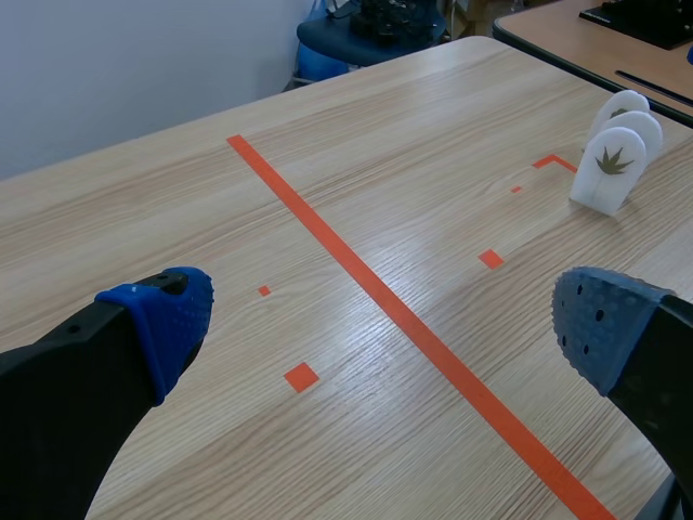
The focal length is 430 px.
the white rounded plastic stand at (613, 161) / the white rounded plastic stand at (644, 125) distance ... 43 mm
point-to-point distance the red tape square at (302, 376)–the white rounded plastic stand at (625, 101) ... 466 mm
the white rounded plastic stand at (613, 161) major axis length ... 89 mm
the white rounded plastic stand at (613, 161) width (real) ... 56 mm
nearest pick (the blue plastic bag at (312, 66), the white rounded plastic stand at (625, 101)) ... the white rounded plastic stand
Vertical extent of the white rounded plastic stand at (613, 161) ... 83 mm
